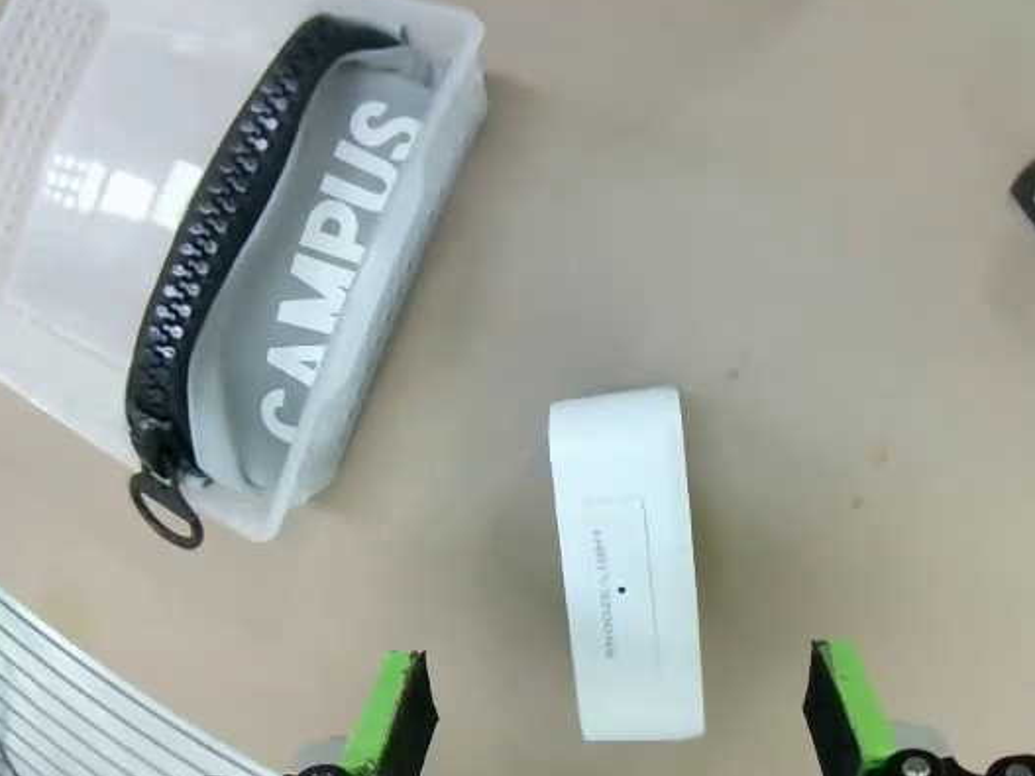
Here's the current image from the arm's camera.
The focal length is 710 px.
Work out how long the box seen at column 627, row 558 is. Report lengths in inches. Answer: 5.2 in
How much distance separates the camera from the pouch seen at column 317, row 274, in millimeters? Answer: 271 mm
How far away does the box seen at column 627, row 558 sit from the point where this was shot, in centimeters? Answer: 24.6 cm
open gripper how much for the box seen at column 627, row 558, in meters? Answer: 0.046 m
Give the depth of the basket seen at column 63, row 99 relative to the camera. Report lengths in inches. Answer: 12.1 in
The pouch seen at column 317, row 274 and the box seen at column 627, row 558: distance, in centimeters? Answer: 16.7 cm
